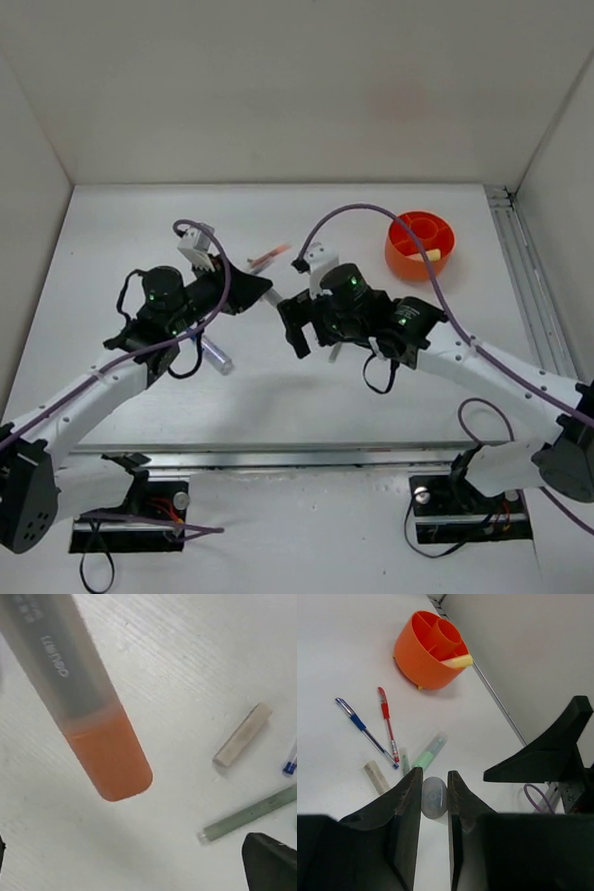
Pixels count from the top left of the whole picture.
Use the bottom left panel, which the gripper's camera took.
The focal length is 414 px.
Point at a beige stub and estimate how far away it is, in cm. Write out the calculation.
Location: (242, 735)
Opposite edges: (219, 766), (267, 707)
Apparent size = sqrt((267 - 219)**2 + (766 - 707)**2) = 76 px
Actual size ~ 5.6 cm
Distance from the camera = focal length * actual size / apparent size = 414 * 5.6 / 76 = 30.5 cm
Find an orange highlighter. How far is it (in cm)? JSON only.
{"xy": [66, 670], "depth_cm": 11.9}
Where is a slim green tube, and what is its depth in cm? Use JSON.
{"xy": [271, 804], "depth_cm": 31.8}
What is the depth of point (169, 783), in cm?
32.7
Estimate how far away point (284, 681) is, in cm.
32.1
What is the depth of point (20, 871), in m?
0.335
